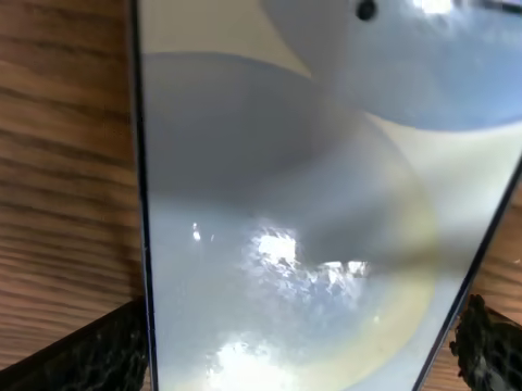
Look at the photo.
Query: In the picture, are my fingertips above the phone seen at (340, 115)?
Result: No.
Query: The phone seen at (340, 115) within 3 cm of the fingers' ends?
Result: No.
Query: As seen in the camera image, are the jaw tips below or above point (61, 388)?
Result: Above.
